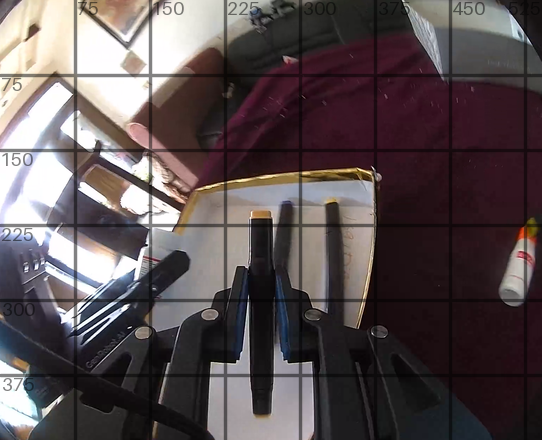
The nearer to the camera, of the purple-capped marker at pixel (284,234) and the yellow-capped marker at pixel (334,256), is the yellow-capped marker.
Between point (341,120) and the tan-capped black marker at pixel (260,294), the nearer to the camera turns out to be the tan-capped black marker at pixel (260,294).
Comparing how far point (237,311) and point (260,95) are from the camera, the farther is point (260,95).
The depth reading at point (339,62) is thirty-four centimetres.
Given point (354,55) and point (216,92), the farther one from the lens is point (216,92).
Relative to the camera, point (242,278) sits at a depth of eleven centimetres.
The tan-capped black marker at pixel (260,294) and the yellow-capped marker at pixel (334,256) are seven centimetres apart.
